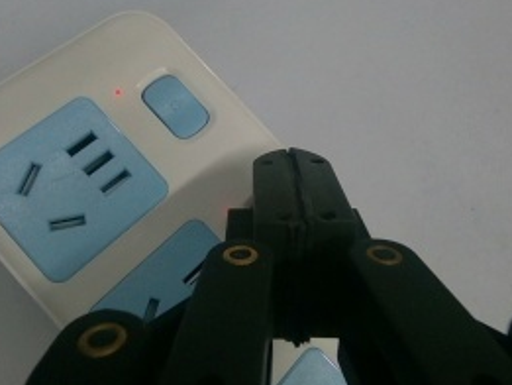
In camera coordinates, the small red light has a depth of 0.110 meters.
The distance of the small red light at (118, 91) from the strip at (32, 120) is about 0.022 meters.
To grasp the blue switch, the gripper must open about 0.011 meters.
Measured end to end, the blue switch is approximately 0.018 meters.
